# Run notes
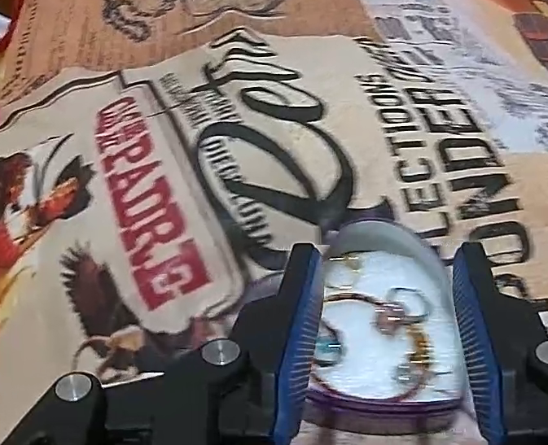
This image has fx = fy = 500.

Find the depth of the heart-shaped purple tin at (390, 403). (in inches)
7.4
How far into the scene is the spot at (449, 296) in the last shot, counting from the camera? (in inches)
8.6
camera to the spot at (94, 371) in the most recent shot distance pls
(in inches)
9.3
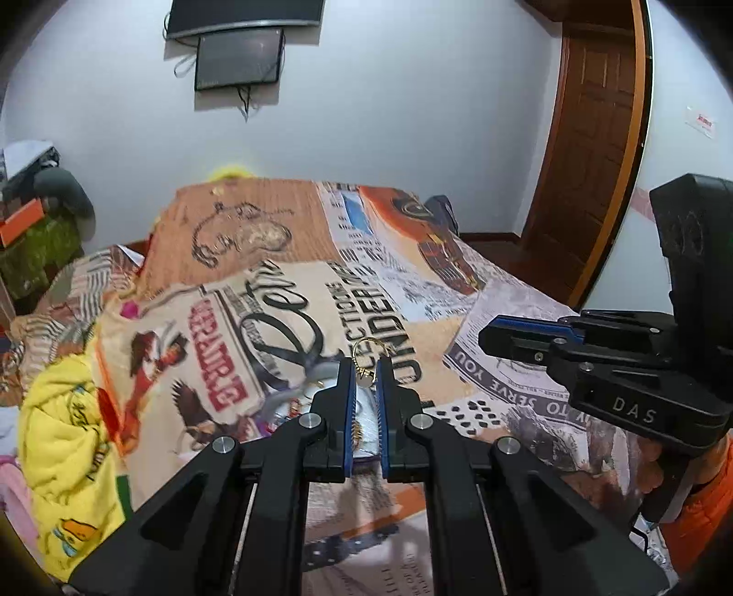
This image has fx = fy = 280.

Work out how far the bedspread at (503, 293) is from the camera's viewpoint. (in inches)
18.6
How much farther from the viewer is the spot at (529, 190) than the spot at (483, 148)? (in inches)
12.0
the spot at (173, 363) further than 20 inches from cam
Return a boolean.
False
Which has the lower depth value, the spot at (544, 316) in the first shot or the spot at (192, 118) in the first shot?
spot at (544, 316) in the first shot
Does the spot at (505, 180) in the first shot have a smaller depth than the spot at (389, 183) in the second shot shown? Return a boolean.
True
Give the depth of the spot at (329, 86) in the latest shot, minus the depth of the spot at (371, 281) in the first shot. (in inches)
34.0
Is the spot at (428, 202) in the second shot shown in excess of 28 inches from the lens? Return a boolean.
True
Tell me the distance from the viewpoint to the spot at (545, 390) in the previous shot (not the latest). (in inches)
2.8
